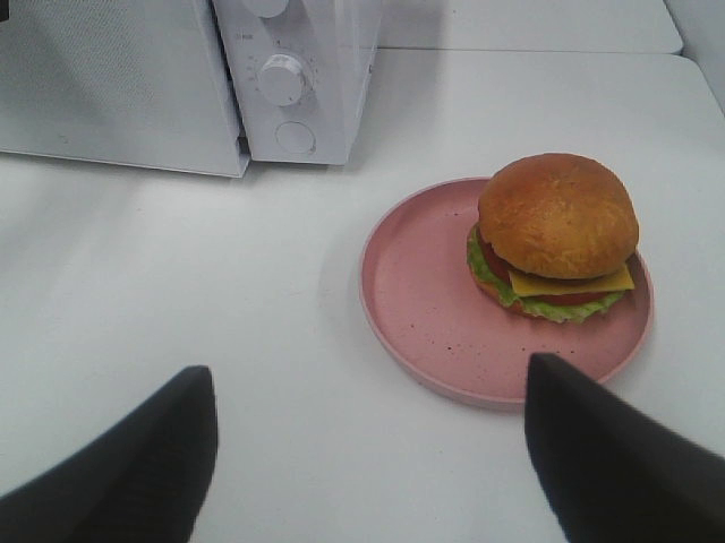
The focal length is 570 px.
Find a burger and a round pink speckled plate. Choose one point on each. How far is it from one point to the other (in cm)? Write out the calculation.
Burger: at (555, 234), depth: about 36.5 cm
Round pink speckled plate: at (467, 347), depth: about 41.0 cm
Difference in the image plane: about 9.4 cm
Depth difference = 41.0 - 36.5 = 4.5 cm
Total distance = sqrt(difference in the image plane^2 + depth difference^2) = sqrt(9.4^2 + 4.5^2) = 10.4 cm
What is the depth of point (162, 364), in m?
0.413
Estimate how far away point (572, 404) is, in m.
0.098
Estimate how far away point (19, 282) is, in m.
0.468
